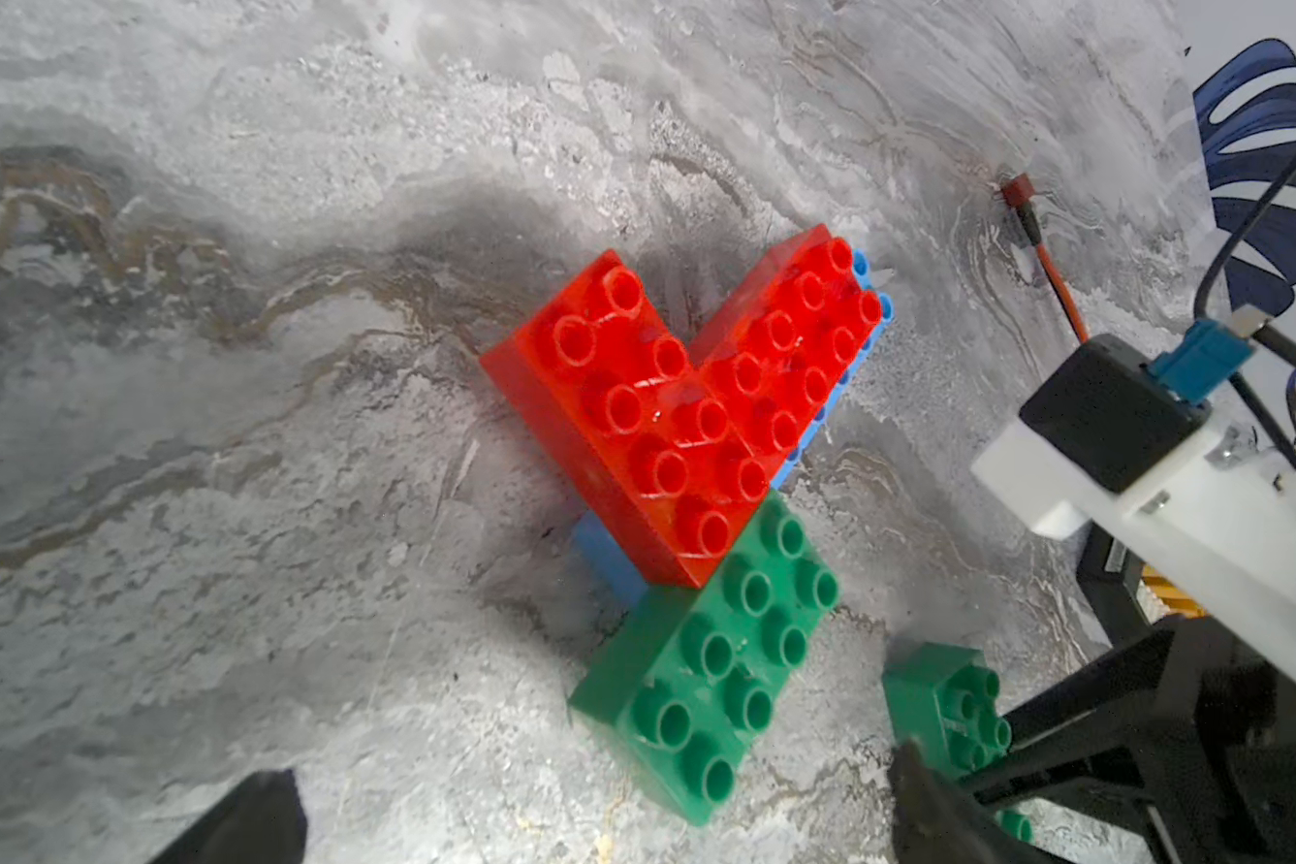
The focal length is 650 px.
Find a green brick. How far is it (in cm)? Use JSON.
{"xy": [679, 693], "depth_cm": 13.1}
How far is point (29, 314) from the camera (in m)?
0.115
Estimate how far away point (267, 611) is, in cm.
12.9
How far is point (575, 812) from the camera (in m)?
0.159
